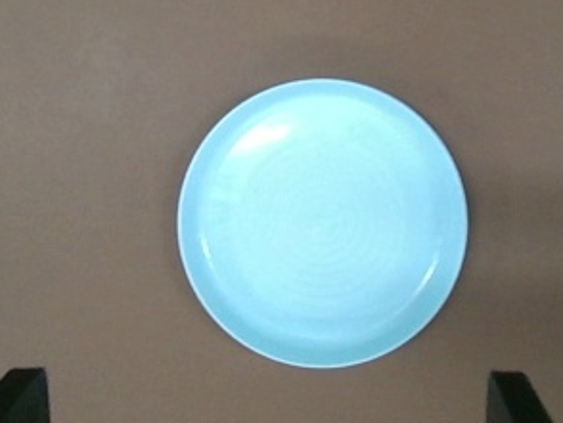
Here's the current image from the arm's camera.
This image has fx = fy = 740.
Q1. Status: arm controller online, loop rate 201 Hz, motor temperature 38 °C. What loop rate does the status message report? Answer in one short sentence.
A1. The reported loop rate is 201 Hz.

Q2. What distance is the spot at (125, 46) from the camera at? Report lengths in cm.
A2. Estimated at 50.1 centimeters.

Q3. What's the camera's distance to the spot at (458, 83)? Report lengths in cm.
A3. I'd say 48.2 centimeters.

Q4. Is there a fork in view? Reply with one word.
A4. No

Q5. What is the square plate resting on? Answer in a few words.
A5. The plate is round, on a brown surface.

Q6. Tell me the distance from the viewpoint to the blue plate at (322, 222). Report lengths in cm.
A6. Depth: 49.3 centimeters.

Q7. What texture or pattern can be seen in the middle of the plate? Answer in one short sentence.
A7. It has faint concentric rings.

